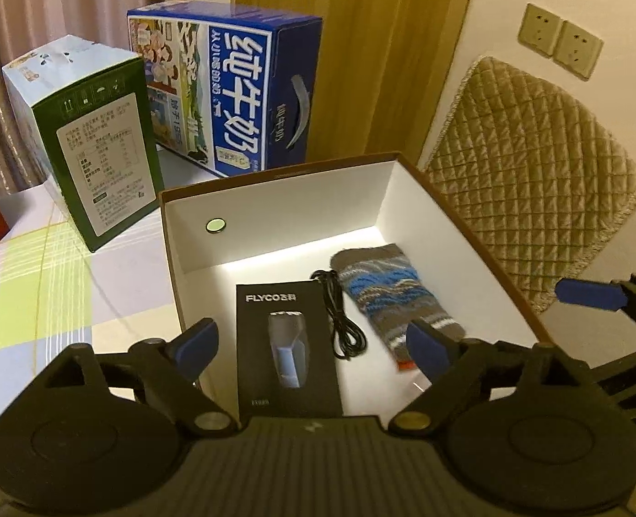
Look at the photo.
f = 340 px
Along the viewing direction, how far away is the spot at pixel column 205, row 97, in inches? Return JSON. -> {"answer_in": 14.5}
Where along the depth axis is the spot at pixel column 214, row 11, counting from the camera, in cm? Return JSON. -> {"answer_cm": 31.0}
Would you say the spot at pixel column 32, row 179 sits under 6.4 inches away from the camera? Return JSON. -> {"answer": false}
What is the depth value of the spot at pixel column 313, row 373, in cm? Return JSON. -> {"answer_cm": 26.1}
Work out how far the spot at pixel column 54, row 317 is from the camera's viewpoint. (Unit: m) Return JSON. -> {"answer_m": 0.289}
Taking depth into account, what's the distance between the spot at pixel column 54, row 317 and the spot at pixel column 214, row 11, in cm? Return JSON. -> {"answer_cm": 39.6}
